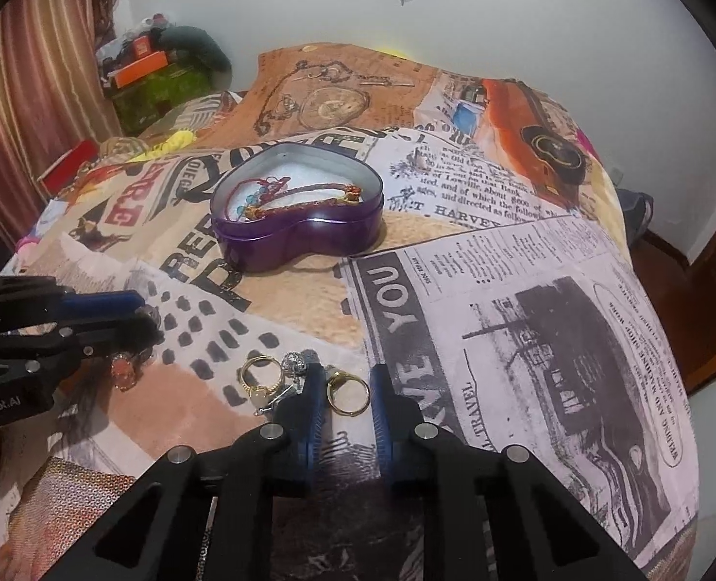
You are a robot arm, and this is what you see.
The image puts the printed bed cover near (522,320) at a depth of 5 inches.
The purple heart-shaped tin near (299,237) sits 6 inches from the camera.
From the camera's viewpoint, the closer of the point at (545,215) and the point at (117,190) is the point at (545,215).
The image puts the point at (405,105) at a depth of 16 inches.
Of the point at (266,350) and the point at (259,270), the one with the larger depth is the point at (259,270).
